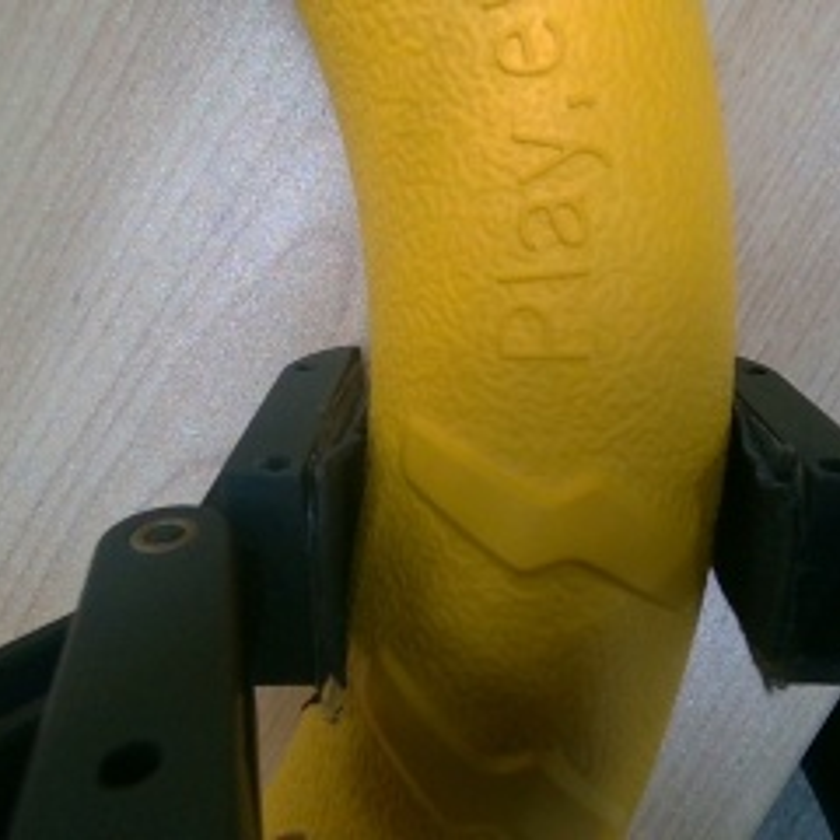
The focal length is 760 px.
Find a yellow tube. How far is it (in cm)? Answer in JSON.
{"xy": [530, 106], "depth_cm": 6.5}
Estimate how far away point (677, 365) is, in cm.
6.9
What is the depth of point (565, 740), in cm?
7.0
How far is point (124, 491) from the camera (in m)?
0.113
